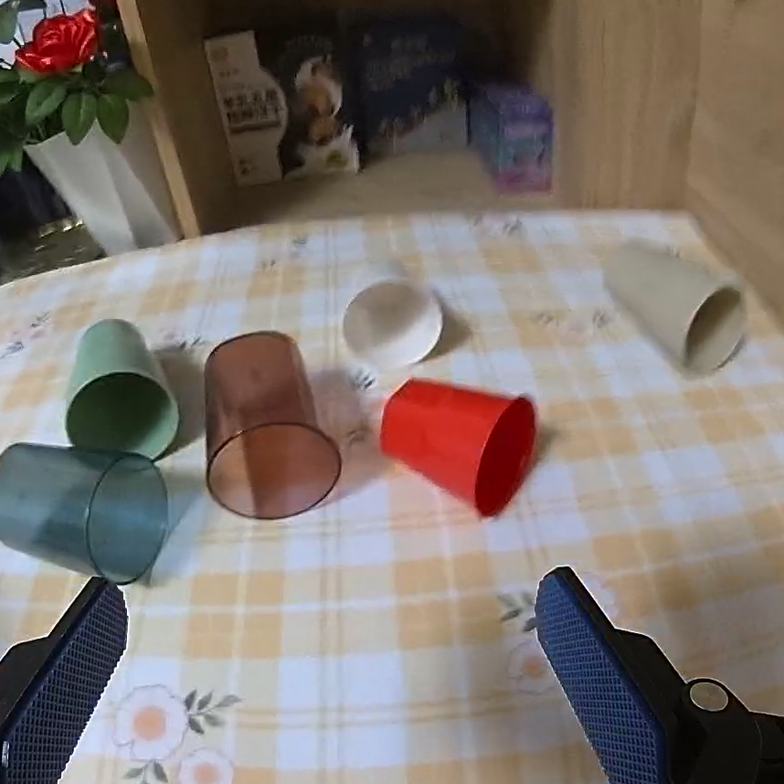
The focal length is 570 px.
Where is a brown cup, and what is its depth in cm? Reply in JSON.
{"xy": [271, 461], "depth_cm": 28.1}
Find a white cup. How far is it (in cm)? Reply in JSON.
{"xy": [393, 317], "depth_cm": 37.2}
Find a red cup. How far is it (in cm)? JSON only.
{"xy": [470, 441], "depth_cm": 25.6}
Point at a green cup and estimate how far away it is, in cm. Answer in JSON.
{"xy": [119, 400], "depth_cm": 35.7}
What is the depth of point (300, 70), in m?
0.60
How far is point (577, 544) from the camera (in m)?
0.27
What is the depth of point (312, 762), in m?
0.21
